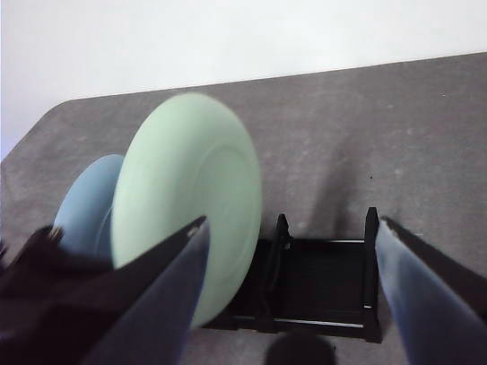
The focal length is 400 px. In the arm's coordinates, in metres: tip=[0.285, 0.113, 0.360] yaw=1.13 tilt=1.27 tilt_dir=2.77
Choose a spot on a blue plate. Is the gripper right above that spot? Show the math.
Blue plate: at (83, 208)
Where the gripper would land: below the picture
Error right in the picture ≈ -0.254 m
Error up in the picture ≈ 0.205 m
Picture right, in the arm's axes = (cos(yaw), sin(yaw)) = (cos(1.13), sin(1.13)) = (0.427, 0.904)
Picture up, in the arm's axes = (-sin(yaw), cos(yaw)) = (-0.904, 0.427)
Move = error right * picture right + error up * picture up = -0.254 * (0.427, 0.904) + 0.205 * (-0.904, 0.427) = (-0.294, -0.142) m
Target = tip + move = (0.285, 0.113) + (-0.294, -0.142) = (-0.009, -0.029) m
Distance to move = sqrt((-0.294)^2 + (-0.142)^2) = 0.326 m
Lined up (within 0.02 m)? 0.326 >= 0.02, so no
